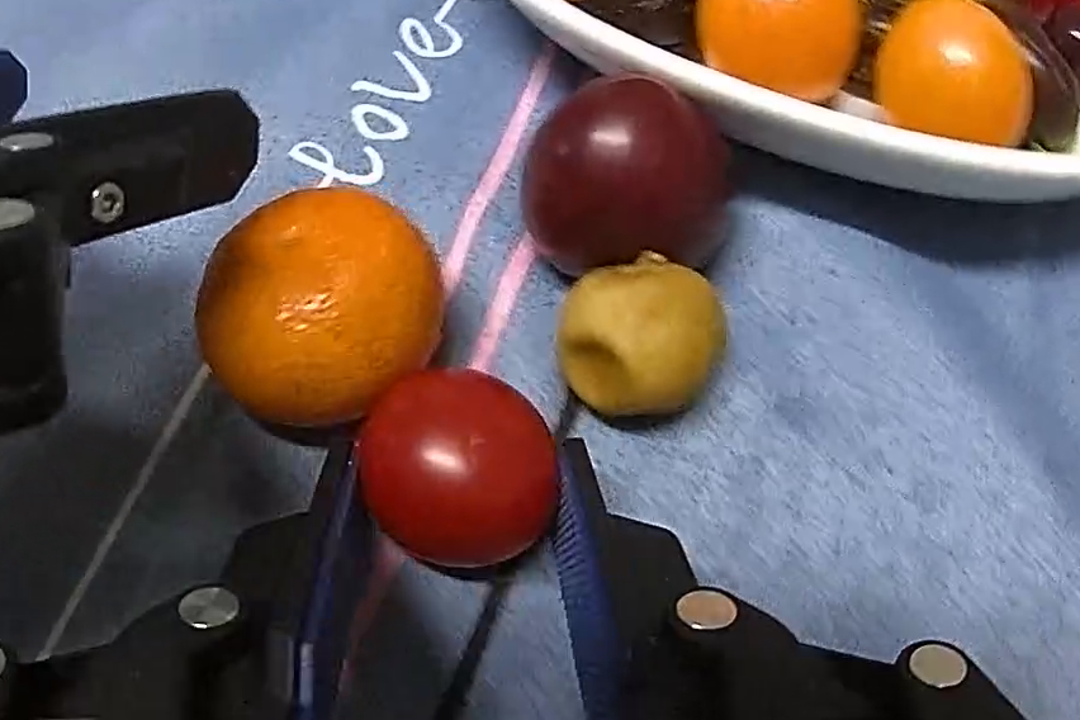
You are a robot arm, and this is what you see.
[INFO] depth reading for the orange: 4.7 inches
[INFO] the red tomato est. width: 1.2 inches
[INFO] the blue desk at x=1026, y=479 depth estimate: 4.4 inches
[INFO] range to the plum: 5.1 inches
[INFO] Distance (the plum at x=626, y=173, the red tomato at x=458, y=467): 2.3 inches
